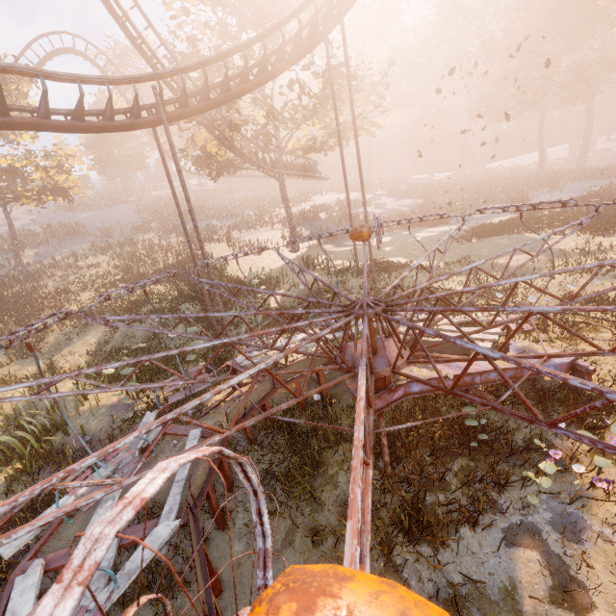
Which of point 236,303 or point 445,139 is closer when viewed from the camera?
point 236,303

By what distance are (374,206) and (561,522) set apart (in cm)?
3967

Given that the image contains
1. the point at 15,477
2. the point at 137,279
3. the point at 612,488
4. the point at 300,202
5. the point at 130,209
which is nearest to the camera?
the point at 612,488

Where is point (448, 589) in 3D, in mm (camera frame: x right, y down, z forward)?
(1835, 3688, 4035)

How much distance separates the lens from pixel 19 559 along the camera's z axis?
5613 mm

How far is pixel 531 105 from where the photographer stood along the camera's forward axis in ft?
140

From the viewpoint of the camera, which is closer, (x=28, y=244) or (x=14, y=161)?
(x=14, y=161)

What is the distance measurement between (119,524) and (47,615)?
0.14m

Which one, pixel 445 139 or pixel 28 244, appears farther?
pixel 445 139

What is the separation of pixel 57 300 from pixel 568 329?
26.8 meters

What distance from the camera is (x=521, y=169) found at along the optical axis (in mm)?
61250

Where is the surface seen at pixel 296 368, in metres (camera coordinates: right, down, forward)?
(-0.29, 1.59, 8.13)

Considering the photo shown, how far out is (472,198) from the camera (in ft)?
127

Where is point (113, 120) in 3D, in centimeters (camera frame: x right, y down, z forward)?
(-643, -617, 1016)

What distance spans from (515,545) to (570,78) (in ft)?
210

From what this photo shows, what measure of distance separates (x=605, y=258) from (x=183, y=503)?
1723cm

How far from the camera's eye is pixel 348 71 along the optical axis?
12.3 m

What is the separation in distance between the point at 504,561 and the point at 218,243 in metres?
31.1

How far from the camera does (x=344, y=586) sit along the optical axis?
695mm

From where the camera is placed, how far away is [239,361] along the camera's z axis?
961 cm

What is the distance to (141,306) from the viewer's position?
17.6 meters

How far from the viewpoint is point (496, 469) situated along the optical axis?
5.03 meters

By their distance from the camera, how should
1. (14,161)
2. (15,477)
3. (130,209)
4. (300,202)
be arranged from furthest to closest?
(130,209) > (300,202) > (14,161) > (15,477)
